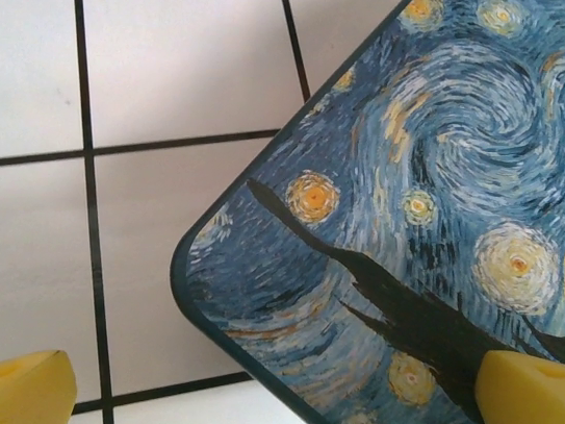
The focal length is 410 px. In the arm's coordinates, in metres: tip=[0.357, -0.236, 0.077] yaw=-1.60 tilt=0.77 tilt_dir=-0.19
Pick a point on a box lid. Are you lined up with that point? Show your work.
Box lid: at (439, 177)
Where the gripper would land if lowered straight down: (276, 371)
Error right in the image: about 0.044 m
Error up in the image: about 0.048 m
Image right, in the arm's axes = (cos(yaw), sin(yaw)) = (cos(-1.60), sin(-1.60)) = (-0.029, -1.000)
Image up, in the arm's axes = (-sin(yaw), cos(yaw)) = (1.000, -0.029)
Move = error right * image right + error up * image up = 0.044 * (-0.029, -1.000) + 0.048 * (1.000, -0.029) = (0.047, -0.045) m
Goal = tip + move = (0.357, -0.236) + (0.047, -0.045) = (0.404, -0.281) m
Distance to move = sqrt(0.047^2 + (-0.045)^2) = 0.065 m
Lined up (within 0.02 m)? 0.065 >= 0.02, so no
